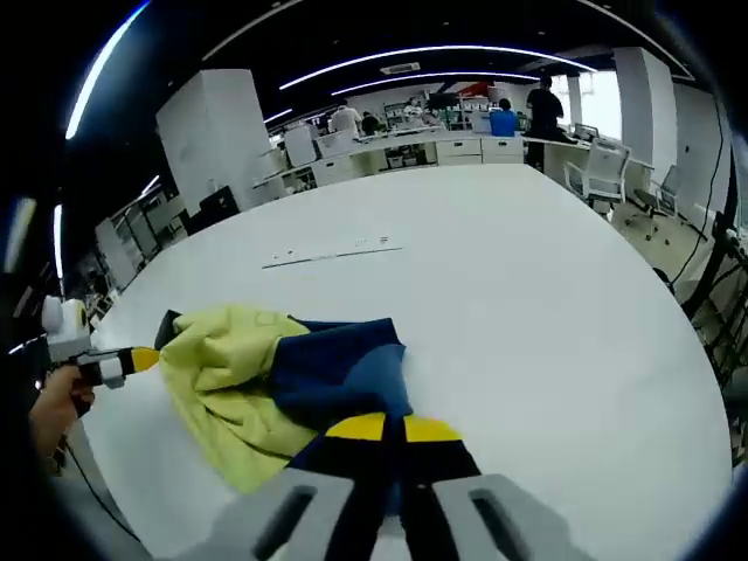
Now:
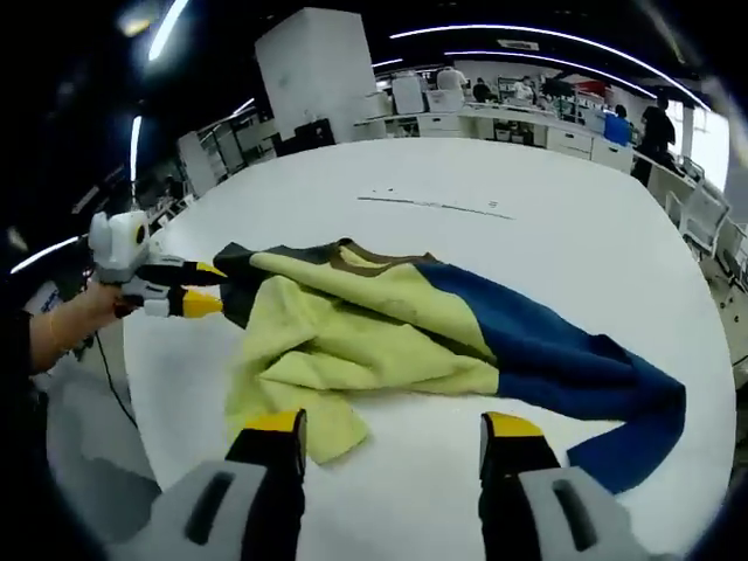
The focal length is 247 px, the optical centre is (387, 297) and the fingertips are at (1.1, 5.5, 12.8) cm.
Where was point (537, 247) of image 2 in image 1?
[432, 267]
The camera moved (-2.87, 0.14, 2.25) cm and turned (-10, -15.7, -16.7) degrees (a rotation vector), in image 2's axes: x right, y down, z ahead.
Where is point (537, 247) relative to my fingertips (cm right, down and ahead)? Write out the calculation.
Same point in image 1: (432, 267)
Lens distortion: too large to triangulate
Estimated depth ~ 27.4 cm
Right of the camera ~ 19.5 cm
Down from the camera ~ -6.6 cm
From the fingertips = (right, down, depth) - fingertips = (19.5, -6.6, 27.4) - (1.1, 5.5, 12.8) = (18.4, -12.1, 14.6) cm
Would the fingertips close on that exact spot? no
